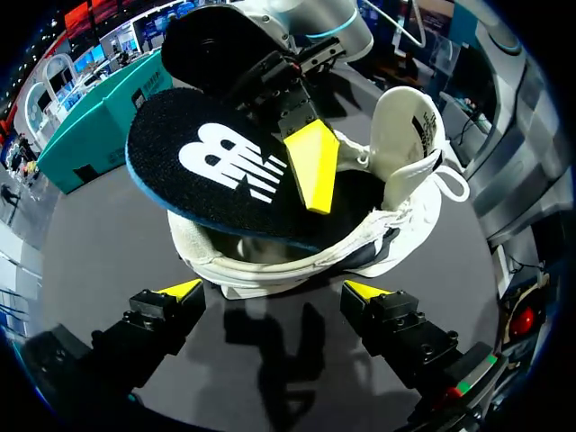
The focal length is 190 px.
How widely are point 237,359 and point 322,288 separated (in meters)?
0.117

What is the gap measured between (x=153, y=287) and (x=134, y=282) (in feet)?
0.112

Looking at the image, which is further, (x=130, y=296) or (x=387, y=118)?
(x=130, y=296)

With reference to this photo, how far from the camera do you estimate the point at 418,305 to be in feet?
0.547

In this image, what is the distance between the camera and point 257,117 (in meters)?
0.115

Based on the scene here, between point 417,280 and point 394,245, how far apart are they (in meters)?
0.083

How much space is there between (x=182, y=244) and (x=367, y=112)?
0.413 meters

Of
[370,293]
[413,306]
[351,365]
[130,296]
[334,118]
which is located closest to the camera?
[413,306]

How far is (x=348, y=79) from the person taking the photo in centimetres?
42.1

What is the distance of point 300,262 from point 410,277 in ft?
0.557

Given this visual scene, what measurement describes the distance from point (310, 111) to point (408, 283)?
213 millimetres

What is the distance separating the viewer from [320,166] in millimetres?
78

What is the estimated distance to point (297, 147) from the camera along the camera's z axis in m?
0.083

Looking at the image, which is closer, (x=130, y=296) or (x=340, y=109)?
(x=130, y=296)

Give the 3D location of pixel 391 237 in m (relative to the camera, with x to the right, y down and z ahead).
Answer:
(0.094, 0.019, 0.144)

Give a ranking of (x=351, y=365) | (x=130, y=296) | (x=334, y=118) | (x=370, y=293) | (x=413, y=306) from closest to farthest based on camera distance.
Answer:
(x=413, y=306), (x=370, y=293), (x=351, y=365), (x=130, y=296), (x=334, y=118)

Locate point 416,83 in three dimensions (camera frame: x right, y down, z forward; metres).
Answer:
(2.562, -2.531, 2.279)

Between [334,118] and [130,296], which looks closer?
[130,296]

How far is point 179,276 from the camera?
0.606 ft

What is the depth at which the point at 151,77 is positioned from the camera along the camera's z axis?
283 mm

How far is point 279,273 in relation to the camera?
4.37 inches

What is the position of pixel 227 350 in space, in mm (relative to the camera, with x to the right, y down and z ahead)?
(-56, 136, 151)

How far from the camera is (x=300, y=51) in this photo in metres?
0.099
